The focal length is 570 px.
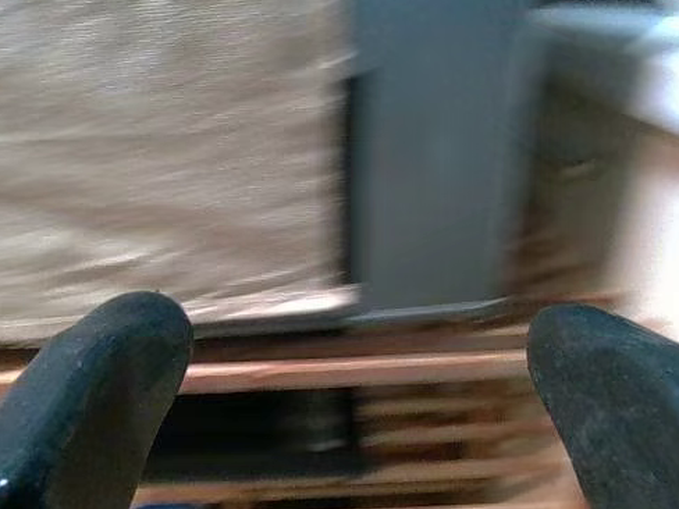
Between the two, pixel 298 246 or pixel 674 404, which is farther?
pixel 298 246

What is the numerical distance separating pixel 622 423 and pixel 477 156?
0.252m

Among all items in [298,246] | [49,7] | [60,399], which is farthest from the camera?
[298,246]

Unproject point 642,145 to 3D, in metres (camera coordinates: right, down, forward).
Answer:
(0.200, -0.072, 0.385)

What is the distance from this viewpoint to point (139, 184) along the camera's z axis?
280 mm

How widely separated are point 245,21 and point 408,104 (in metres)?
0.090

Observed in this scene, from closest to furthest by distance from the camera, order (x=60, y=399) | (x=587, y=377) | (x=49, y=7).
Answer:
(x=60, y=399)
(x=587, y=377)
(x=49, y=7)

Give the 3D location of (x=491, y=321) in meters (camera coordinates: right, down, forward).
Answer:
(0.100, 0.045, 0.376)

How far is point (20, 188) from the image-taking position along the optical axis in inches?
10.71

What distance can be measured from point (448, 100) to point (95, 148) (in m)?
0.177

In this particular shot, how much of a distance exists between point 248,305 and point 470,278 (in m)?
0.138

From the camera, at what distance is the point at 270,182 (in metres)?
0.293

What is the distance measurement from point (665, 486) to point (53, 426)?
0.234 feet

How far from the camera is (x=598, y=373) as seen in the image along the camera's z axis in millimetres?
83

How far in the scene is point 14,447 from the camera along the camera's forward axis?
56 mm

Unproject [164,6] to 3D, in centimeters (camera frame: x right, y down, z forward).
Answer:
(-7.6, -10.8, 24.5)

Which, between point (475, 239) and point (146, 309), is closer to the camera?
point (146, 309)

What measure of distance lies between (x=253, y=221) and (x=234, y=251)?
2.0cm

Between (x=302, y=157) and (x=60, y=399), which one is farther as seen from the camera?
(x=302, y=157)

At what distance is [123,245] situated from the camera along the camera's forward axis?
0.294 meters

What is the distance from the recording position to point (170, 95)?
26.3 centimetres

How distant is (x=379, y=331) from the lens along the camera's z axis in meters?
0.353

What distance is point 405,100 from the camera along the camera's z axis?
289 mm
